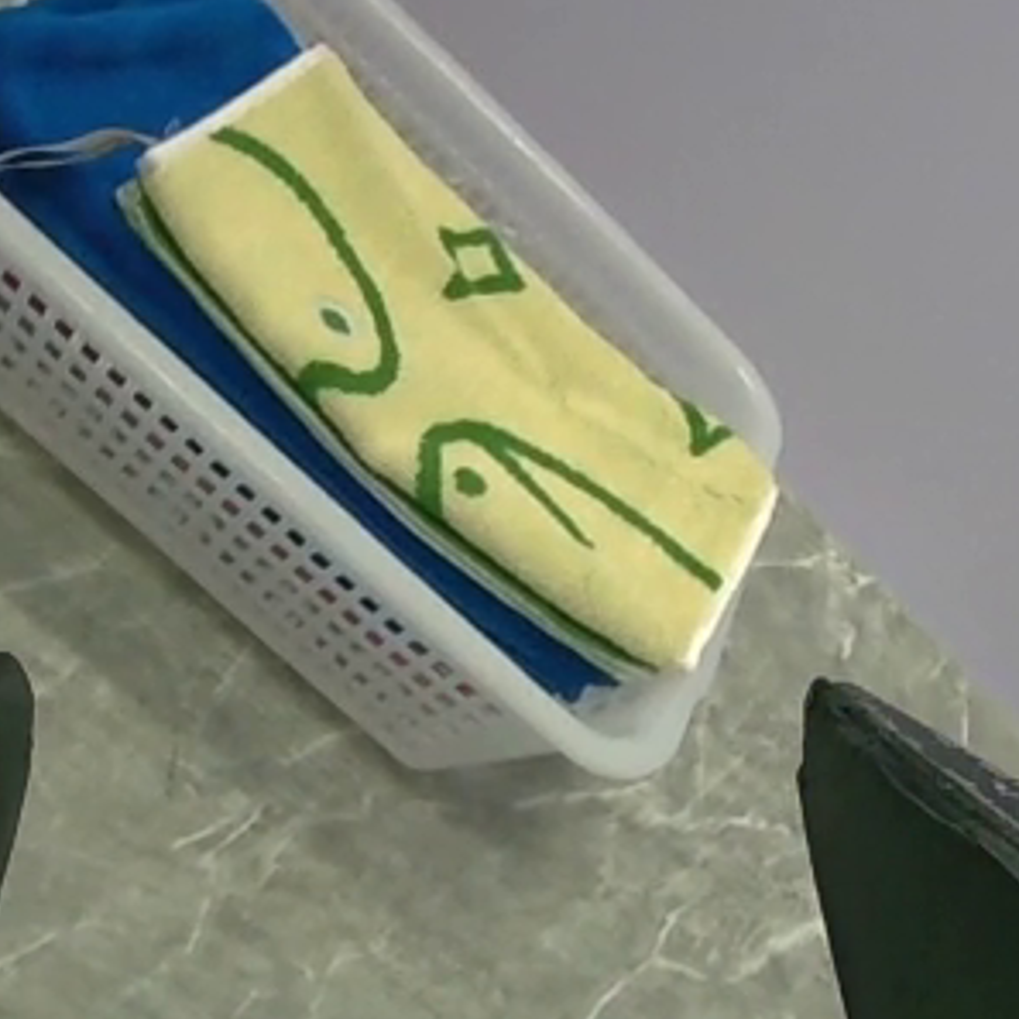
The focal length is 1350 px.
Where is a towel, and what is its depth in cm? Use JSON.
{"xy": [344, 262], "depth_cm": 46.0}
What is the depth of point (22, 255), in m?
0.373
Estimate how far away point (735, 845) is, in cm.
60.0
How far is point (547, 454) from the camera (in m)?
0.478
